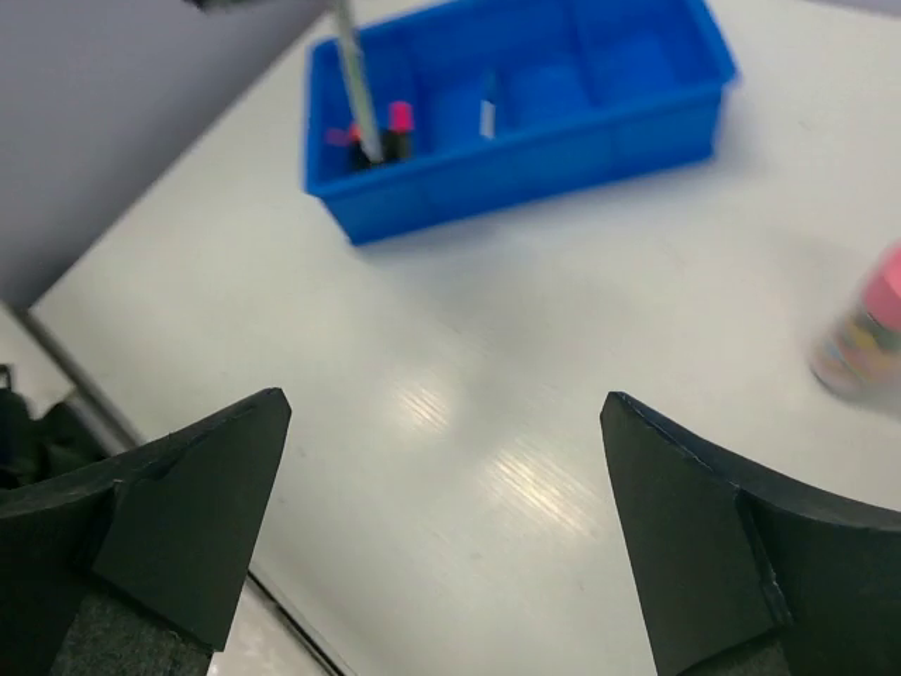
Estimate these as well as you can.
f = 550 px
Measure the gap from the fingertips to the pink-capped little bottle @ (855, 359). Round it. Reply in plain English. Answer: Straight-line range from the fingertips to the pink-capped little bottle @ (855, 359): 12 in.
